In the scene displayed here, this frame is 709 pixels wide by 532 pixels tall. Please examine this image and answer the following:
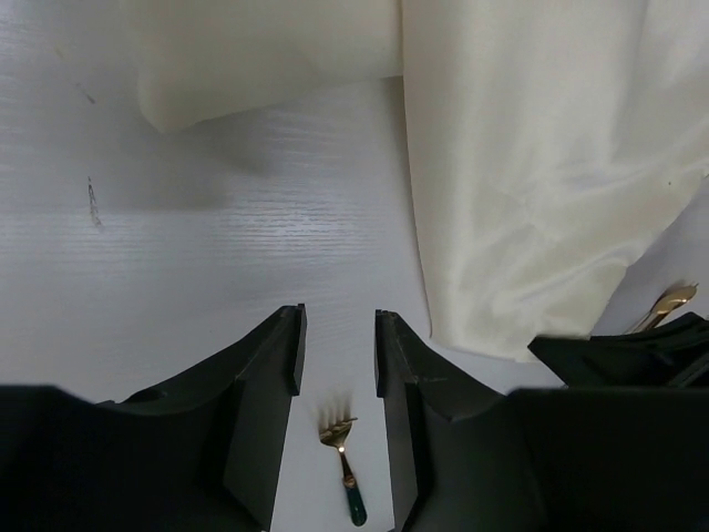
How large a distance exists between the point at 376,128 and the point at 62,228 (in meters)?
0.114

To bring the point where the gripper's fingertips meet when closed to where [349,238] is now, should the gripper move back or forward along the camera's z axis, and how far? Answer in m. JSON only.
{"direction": "forward", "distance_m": 0.045}

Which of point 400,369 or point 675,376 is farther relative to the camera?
point 675,376

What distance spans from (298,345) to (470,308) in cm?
15.1

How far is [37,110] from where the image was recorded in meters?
0.117

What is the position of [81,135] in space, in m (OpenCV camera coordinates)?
(-0.079, -0.039, 0.125)

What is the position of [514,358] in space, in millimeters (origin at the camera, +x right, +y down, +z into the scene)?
(126, 70, 342)

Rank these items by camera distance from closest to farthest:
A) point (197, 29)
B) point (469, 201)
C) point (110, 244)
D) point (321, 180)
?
point (197, 29), point (110, 244), point (321, 180), point (469, 201)

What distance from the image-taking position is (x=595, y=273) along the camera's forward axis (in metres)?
0.336

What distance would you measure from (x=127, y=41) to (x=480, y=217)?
173 millimetres

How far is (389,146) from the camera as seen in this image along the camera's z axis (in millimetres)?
178

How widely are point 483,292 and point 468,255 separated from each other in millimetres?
38

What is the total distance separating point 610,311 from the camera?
40.5 centimetres

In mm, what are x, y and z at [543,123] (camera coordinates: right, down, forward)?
(93, -72, 213)

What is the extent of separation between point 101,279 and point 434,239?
0.484 feet

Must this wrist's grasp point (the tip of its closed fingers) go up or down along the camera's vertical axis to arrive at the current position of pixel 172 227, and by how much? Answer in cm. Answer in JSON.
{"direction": "up", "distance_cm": 3.1}

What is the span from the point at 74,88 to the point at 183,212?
0.048 m

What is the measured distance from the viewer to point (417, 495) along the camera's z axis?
0.221ft

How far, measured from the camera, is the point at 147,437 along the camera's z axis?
47 millimetres

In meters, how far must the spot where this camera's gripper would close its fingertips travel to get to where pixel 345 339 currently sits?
0.082

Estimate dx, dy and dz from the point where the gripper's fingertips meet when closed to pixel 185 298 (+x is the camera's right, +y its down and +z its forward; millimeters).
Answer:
(-60, -5, 20)

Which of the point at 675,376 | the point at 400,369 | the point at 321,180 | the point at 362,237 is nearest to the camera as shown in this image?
the point at 400,369

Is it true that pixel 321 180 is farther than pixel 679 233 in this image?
No

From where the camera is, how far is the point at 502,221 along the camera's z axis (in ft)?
0.786

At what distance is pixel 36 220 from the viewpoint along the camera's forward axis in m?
0.131

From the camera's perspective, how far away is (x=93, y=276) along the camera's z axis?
0.148 metres

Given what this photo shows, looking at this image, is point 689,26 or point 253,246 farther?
point 689,26
